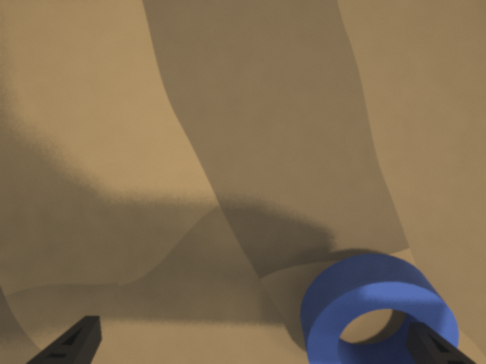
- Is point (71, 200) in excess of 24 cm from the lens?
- No
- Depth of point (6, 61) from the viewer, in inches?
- Close to 5.0 in.
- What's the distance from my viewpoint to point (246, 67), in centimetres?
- The camera is 12.7 cm from point (246, 67).
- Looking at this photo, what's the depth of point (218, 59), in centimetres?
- Maybe 12.6 cm.
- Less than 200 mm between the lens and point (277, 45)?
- Yes
